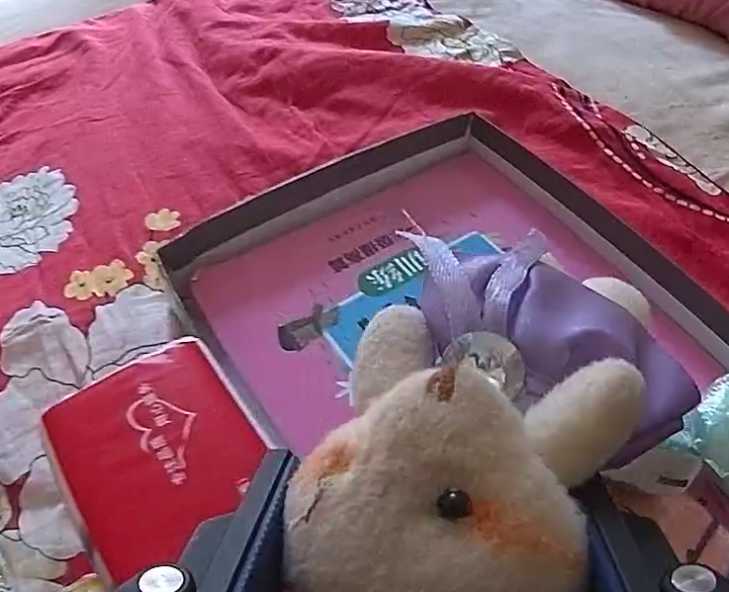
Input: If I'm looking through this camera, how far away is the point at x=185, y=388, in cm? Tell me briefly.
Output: From the lens, the point at x=185, y=388 is about 19.9cm away.
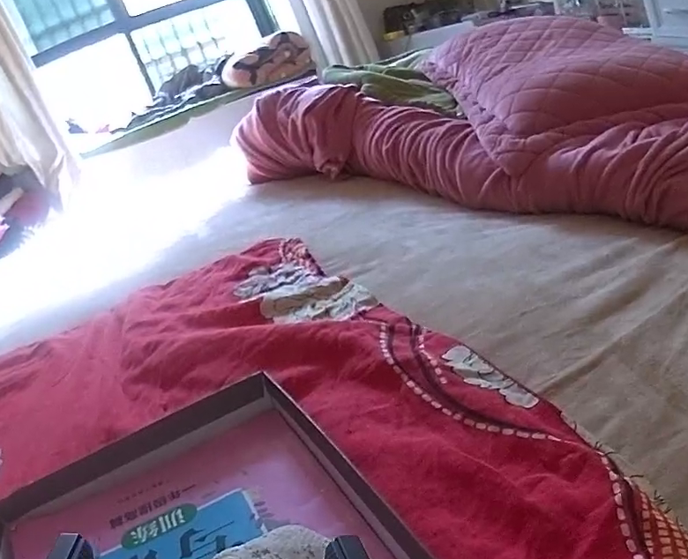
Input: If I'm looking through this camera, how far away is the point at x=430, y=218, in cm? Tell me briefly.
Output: From the lens, the point at x=430, y=218 is about 69.7cm away.
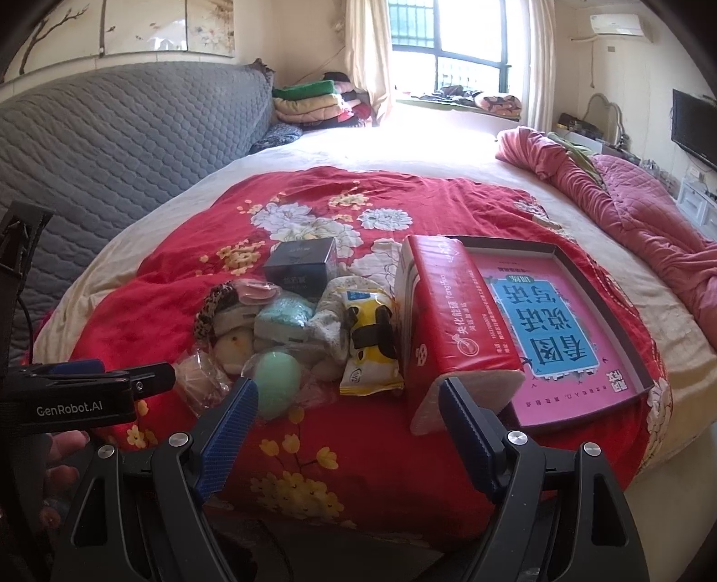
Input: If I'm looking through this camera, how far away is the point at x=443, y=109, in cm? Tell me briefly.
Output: From the lens, the point at x=443, y=109 is about 239.9cm away.
